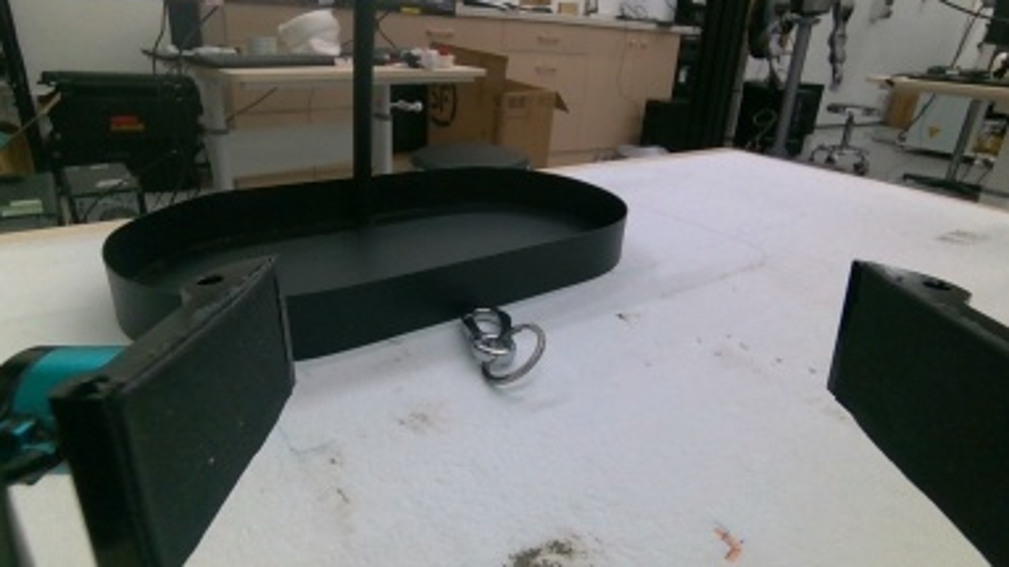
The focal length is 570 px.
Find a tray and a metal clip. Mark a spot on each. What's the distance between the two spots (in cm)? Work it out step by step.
Tray: at (404, 249), depth ≈ 35.4 cm
Metal clip: at (488, 330), depth ≈ 26.9 cm
Difference in the image plane ≈ 6.7 cm
Depth difference = 35.4 − 26.9 = 8.5 cm
Total distance = √(difference in the image plane² + depth difference²) = √(6.7² + 8.5²) = 10.8 cm
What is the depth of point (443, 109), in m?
2.502
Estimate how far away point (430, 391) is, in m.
0.222
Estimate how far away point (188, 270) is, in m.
0.307
